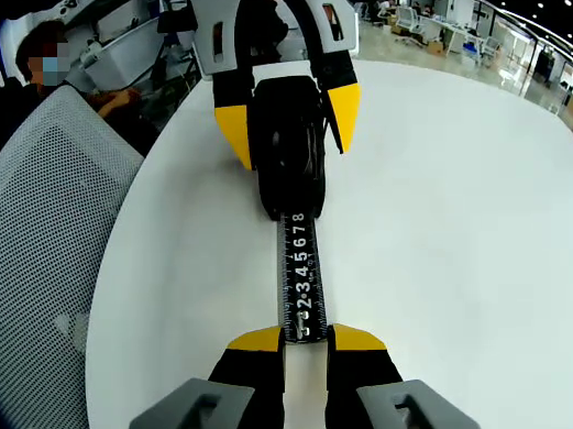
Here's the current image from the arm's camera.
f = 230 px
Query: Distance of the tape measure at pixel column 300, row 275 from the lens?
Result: 13.5 cm from the camera.
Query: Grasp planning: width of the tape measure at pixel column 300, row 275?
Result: Probably around 2.3 cm.
